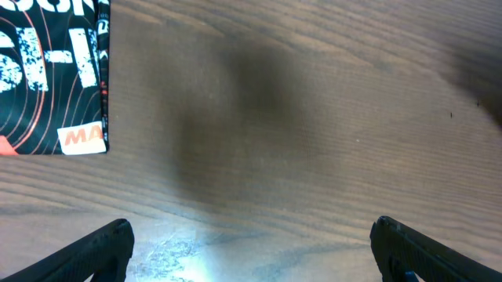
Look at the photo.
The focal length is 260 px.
Q1. For the orange-and-white tag near (81, 137), what's the left/right correction for the gripper in centimeters? No need to be exact. Leave out the unit. Count right as positive.
A1. -14

Q2. How far off is the orange-and-white tag near (81, 137) from whoever took this picture in centimeters? No need to be exact. Leave out the unit.
A2. 21

